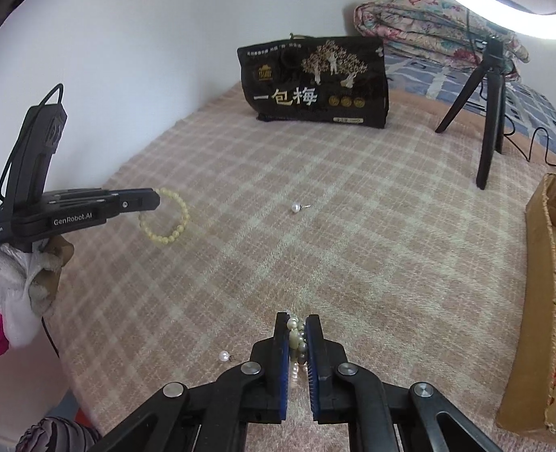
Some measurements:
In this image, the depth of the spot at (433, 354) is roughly 14 centimeters.
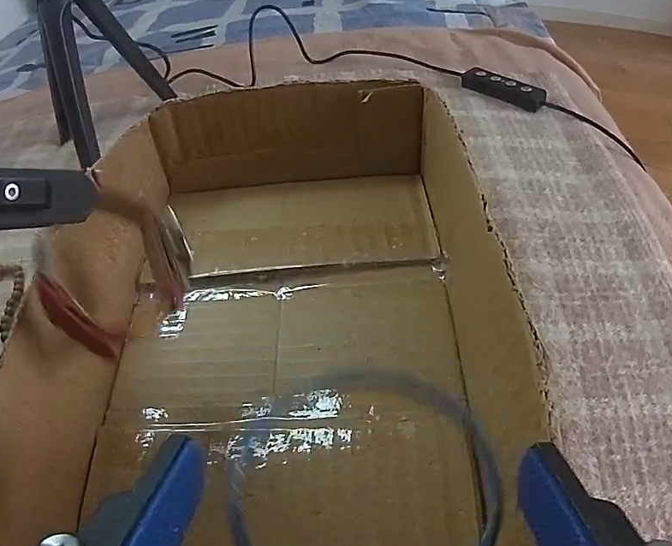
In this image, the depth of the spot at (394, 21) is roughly 57 centimeters.
